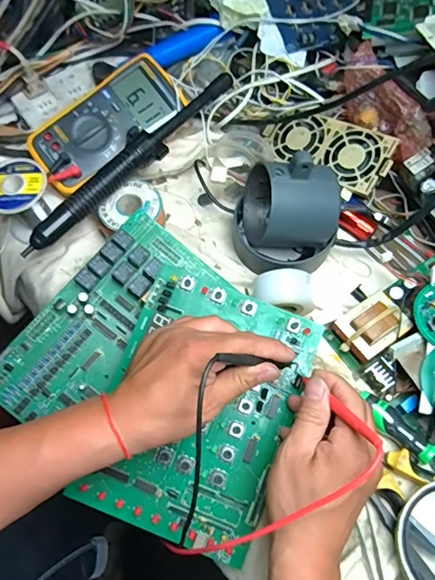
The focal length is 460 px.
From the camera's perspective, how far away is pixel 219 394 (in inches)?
13.40

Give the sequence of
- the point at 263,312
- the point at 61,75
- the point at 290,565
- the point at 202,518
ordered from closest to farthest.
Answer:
the point at 290,565 → the point at 202,518 → the point at 263,312 → the point at 61,75

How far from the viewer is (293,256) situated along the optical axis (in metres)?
0.481

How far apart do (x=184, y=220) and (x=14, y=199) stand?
17.9 cm

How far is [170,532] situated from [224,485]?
58 millimetres

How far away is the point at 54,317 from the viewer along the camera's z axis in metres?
0.425

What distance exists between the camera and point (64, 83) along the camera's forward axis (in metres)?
0.594

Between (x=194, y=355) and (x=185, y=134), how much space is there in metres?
0.329

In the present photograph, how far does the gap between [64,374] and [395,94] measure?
424mm

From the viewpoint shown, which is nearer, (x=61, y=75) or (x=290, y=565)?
(x=290, y=565)

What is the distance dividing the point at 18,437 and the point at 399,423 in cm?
32.3

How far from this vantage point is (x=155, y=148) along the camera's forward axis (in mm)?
490

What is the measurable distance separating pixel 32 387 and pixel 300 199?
299mm

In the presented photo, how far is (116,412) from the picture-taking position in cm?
32.3

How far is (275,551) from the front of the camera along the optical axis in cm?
31.1

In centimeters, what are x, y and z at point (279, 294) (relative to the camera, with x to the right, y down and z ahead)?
(5.9, 0.5, 43.6)

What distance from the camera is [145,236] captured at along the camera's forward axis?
46.3 cm

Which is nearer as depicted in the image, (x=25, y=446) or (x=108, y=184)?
(x=25, y=446)

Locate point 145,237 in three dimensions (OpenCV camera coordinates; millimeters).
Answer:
(-73, -53, 462)

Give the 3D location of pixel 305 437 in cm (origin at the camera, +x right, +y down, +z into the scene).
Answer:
(6.4, 10.8, 33.1)

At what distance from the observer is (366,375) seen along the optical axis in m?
0.441

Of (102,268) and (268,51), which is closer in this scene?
(102,268)

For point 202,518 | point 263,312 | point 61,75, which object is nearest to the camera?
point 202,518
